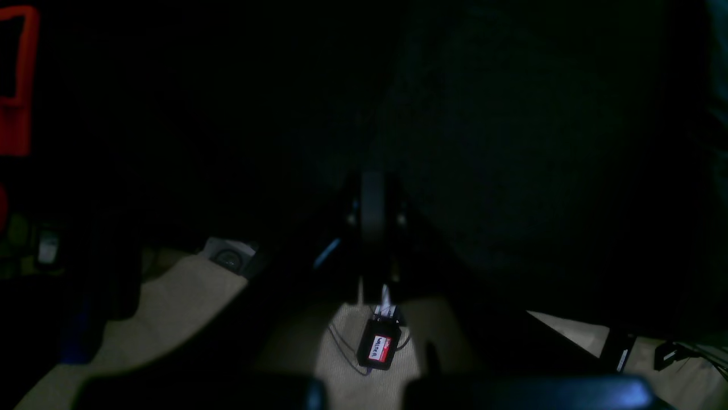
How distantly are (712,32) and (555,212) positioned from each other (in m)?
0.14

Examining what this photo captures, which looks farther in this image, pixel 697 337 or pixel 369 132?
pixel 697 337

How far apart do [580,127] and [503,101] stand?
0.05m

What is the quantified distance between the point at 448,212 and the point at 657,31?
0.15m

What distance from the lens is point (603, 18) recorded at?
15.8cm

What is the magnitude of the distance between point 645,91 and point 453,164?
0.389ft

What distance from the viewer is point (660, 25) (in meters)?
0.16

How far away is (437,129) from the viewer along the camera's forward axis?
0.487 feet

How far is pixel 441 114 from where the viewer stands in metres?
0.15

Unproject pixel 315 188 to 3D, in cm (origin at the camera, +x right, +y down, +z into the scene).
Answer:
(-2.5, -0.9, 14.0)

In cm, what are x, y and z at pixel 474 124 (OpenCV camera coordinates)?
(5.1, -4.1, 15.2)

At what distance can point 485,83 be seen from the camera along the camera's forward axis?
15.1 centimetres

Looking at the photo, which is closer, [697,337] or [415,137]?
[415,137]

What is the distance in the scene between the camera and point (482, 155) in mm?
154

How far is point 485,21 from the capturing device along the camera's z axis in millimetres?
147

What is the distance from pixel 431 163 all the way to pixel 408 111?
0.03 meters

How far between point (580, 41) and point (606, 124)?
0.04 m

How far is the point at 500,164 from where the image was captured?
0.16 m

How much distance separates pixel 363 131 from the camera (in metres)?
0.14

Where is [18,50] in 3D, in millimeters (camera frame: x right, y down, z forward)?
(-125, -56, 106)
